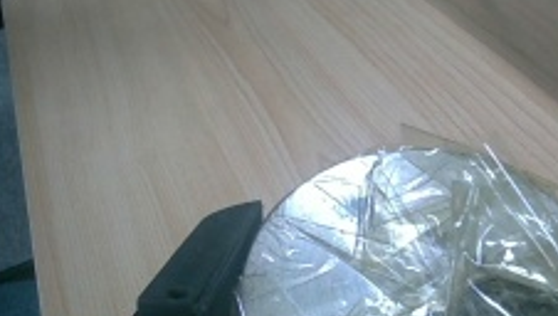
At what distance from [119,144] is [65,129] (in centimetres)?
5.0

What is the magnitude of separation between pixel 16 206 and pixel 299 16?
0.946 m

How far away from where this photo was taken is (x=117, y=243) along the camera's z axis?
34.0cm

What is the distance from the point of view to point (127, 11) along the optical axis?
0.566 meters

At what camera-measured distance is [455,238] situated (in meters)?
0.083

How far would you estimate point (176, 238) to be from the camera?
1.096 feet

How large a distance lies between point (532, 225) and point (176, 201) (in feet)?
0.968

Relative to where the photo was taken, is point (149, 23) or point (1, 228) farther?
point (1, 228)

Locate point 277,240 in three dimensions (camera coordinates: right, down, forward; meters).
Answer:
(0.000, 0.014, 0.090)

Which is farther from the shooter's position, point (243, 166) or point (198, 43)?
point (198, 43)

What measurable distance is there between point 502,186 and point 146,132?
0.356 m

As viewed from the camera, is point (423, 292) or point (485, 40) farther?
point (485, 40)

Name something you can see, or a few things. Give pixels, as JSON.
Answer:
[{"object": "film-covered jar", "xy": [423, 304]}]

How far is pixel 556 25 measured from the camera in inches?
17.33

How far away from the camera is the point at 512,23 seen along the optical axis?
1.486 feet

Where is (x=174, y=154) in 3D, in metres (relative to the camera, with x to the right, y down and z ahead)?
(-0.071, -0.002, 0.394)

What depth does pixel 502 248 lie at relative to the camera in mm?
81

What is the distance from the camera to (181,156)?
1.284 ft
